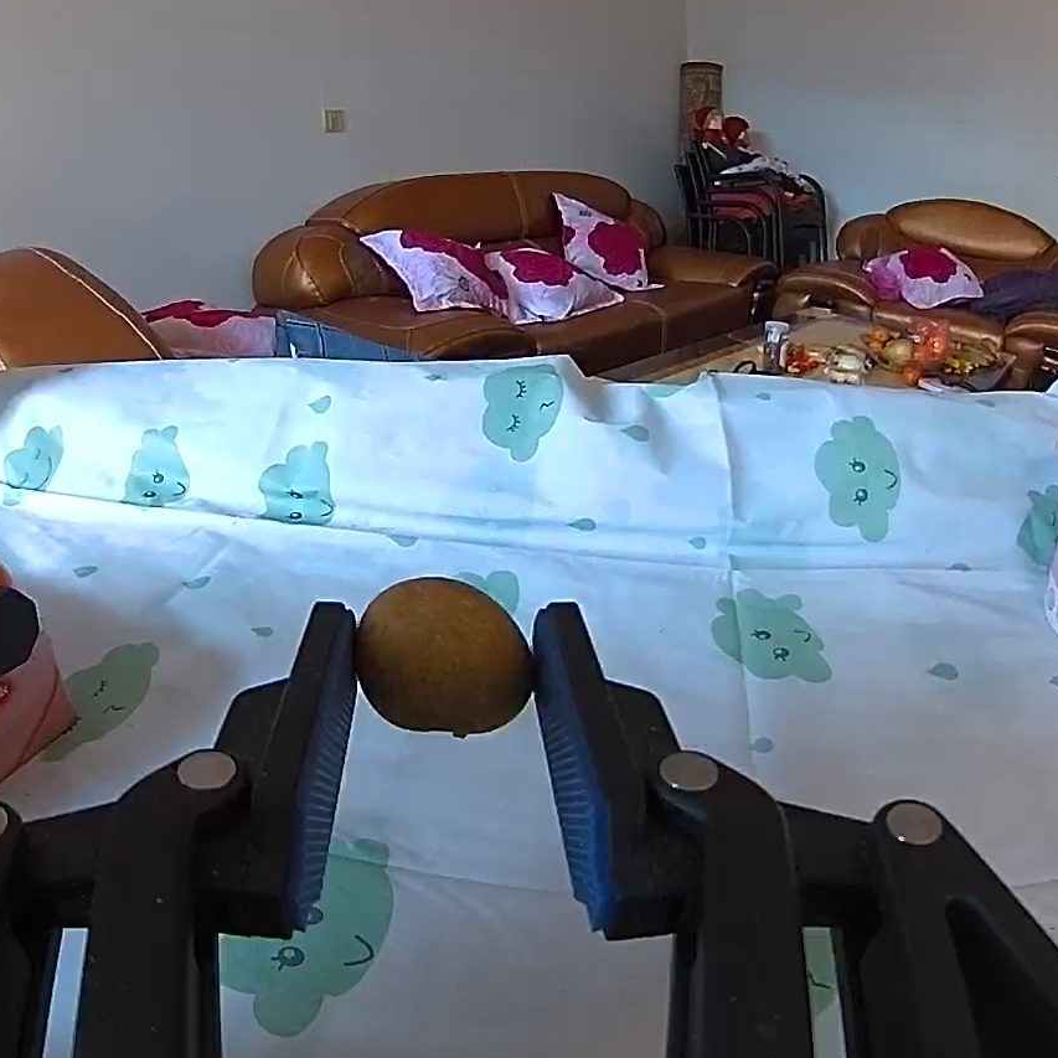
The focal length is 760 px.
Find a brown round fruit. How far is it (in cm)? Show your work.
Location: (444, 670)
Edge pixels: (439, 732), (451, 578)
Apparent size = √((451 - 439)² + (732 - 578)²) = 154 px
Physical size ≈ 2.4 cm
Distance from the camera = focal length × physical size / apparent size = 760 × 2.4 / 154 = 11.8 cm
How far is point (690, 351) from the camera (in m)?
2.74
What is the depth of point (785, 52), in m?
3.61
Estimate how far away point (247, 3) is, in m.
2.33
